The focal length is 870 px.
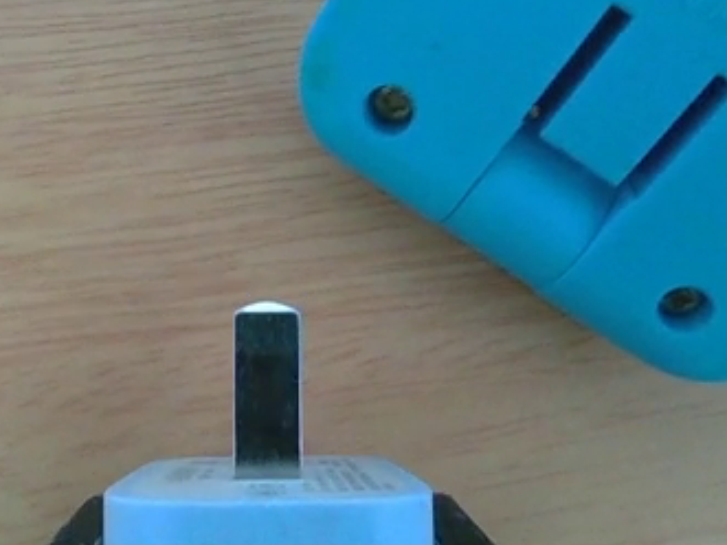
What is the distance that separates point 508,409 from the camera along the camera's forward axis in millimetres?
112

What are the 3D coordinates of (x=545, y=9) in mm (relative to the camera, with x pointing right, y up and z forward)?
(18, 26, 88)

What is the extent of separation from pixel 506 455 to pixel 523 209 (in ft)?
0.107

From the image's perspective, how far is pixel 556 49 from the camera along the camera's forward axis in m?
0.089

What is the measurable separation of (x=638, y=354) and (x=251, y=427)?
4.6 cm

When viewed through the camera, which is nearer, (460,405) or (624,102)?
(624,102)

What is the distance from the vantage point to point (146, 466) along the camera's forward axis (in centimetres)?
9.4

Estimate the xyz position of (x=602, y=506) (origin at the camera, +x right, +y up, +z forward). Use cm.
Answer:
(3.0, -2.9, 11.3)

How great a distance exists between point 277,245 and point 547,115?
0.118 feet

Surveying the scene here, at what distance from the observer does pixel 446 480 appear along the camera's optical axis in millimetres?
109

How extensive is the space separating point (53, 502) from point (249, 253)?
3.8 cm

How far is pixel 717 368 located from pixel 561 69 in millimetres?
38

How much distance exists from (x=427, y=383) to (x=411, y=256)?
1.6 cm

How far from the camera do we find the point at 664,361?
103mm

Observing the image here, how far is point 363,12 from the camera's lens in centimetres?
9.0

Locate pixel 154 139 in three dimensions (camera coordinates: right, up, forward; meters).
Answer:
(-0.026, 0.017, 0.107)

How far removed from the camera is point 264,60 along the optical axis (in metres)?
0.111

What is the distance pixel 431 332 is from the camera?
111mm

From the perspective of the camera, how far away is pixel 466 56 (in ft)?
0.298
